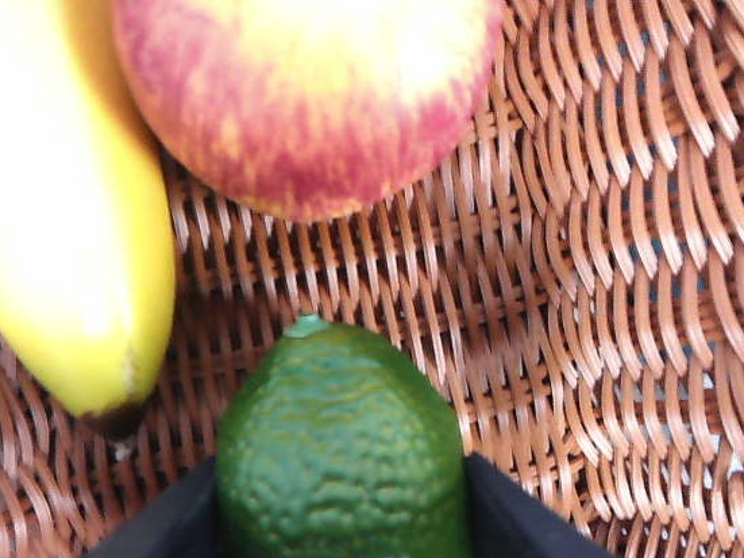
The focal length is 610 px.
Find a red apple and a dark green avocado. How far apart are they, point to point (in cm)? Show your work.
Red apple: at (311, 95), depth ≈ 9.6 cm
Dark green avocado: at (343, 501), depth ≈ 9.3 cm
Difference across the image ≈ 6.3 cm
Depth difference = 9.6 - 9.3 = 0.3 cm
Straight-line distance = √(difference across the image² + depth difference²) = √(6.3² + 0.3²) = 6.3 cm
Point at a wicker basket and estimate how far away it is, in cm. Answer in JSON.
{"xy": [606, 270], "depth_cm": 14.3}
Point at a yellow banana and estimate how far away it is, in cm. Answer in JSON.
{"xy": [54, 203], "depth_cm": 11.5}
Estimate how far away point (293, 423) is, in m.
0.10
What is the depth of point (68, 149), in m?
0.12
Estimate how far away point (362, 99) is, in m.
0.10
